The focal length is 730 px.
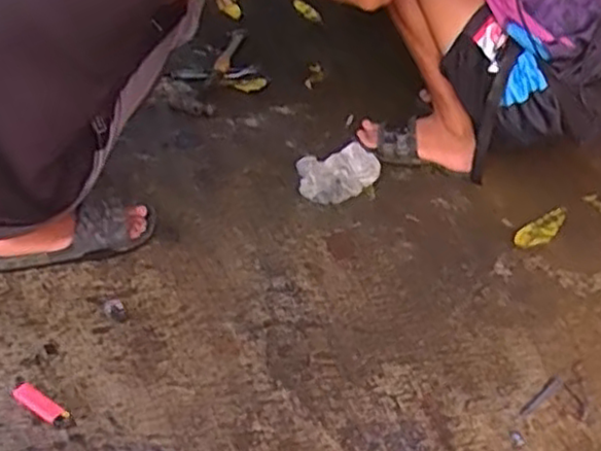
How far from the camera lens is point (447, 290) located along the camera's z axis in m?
1.13

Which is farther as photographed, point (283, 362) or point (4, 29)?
point (283, 362)

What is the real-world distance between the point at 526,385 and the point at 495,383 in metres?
0.04

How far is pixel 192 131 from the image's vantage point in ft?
4.56

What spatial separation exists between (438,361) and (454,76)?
496 millimetres

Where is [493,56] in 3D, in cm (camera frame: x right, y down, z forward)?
(31.0, -27.2, 117.3)

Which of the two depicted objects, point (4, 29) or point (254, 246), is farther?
point (254, 246)

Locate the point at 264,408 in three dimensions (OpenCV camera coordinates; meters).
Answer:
(-0.044, 0.229, 0.917)

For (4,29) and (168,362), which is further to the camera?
(168,362)

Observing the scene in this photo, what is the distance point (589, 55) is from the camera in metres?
1.14

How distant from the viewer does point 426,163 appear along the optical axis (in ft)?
4.47

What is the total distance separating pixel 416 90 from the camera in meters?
1.55

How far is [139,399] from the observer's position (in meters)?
0.91

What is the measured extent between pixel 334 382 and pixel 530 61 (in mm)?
598

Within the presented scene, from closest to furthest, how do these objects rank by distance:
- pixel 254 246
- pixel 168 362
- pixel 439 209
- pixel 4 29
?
pixel 4 29 → pixel 168 362 → pixel 254 246 → pixel 439 209

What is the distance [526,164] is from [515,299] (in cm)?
36.0

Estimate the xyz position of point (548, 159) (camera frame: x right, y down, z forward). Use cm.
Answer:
(48.2, -12.9, 141.8)

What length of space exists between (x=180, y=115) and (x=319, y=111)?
28.1cm

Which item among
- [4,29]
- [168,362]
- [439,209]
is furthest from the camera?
[439,209]

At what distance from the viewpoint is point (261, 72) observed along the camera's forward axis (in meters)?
1.57

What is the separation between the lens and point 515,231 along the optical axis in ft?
4.13

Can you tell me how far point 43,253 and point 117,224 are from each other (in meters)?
0.11

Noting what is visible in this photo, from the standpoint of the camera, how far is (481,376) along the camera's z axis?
100.9 centimetres
